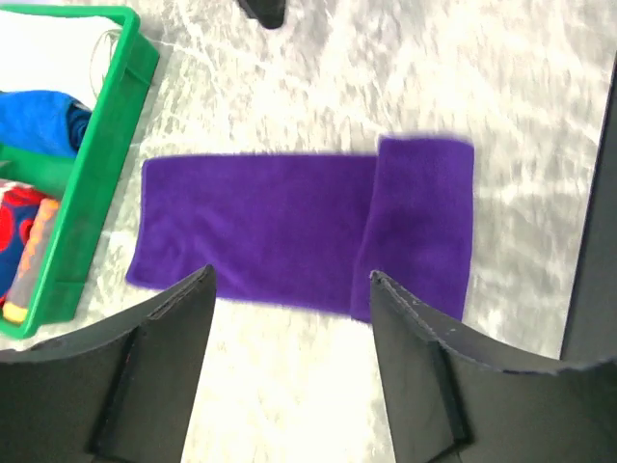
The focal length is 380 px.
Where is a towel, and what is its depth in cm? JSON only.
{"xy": [43, 122], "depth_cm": 42.6}
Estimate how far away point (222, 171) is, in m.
0.40
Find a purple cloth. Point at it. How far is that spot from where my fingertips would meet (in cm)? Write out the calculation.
Where the fingertips would meet: pixel (292, 278), depth ≈ 14.9 cm
Purple cloth: pixel (294, 229), depth ≈ 36.2 cm
Ahead = object depth - fingertip depth = 36.2 - 14.9 = 21.3 cm
Right of the fingertips ≈ -0.6 cm
Down from the fingertips ≈ -2.2 cm
Straight-line distance = √(ahead² + right² + down²) = √(21.3² + (-0.6)² + (-2.2)²) = 21.4 cm
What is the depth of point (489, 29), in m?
0.34
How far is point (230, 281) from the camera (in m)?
0.38
